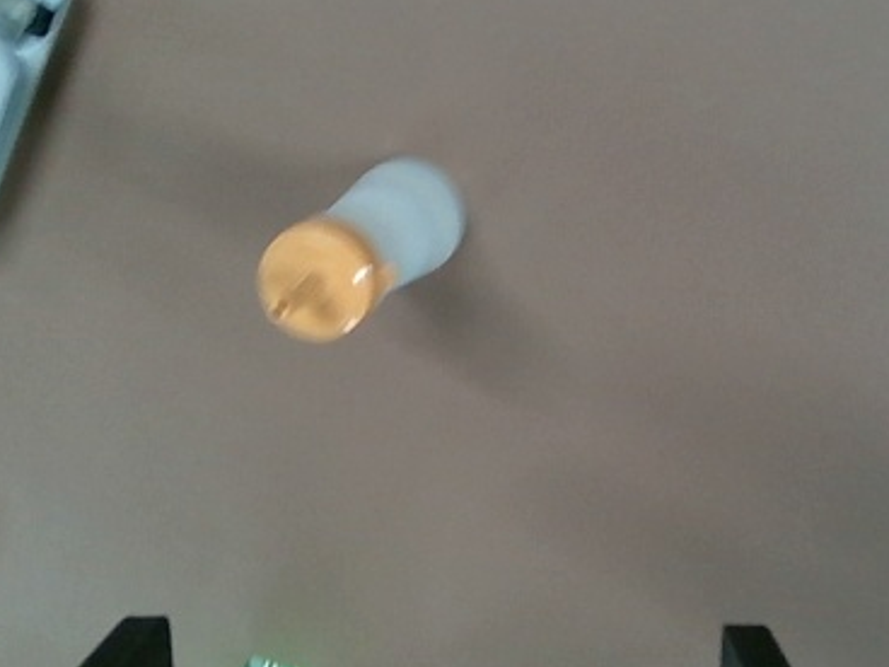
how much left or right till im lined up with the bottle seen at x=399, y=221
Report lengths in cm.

About 4.5 cm left.

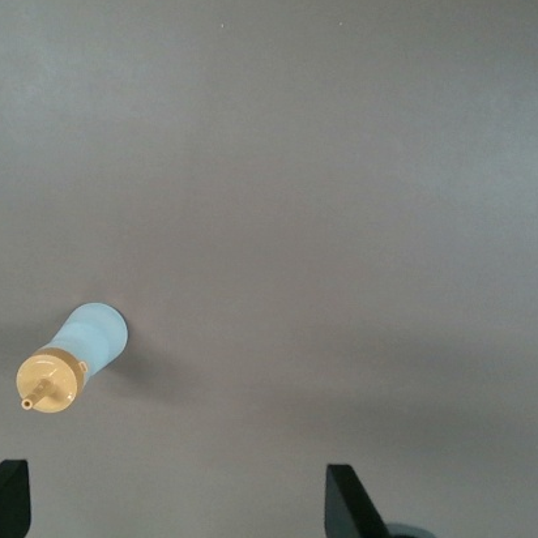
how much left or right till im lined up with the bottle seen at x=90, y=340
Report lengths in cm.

About 10.6 cm left.

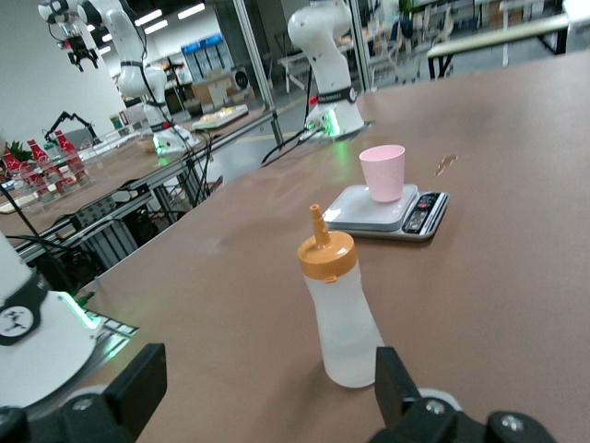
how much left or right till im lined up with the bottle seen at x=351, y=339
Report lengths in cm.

About 6.5 cm right.

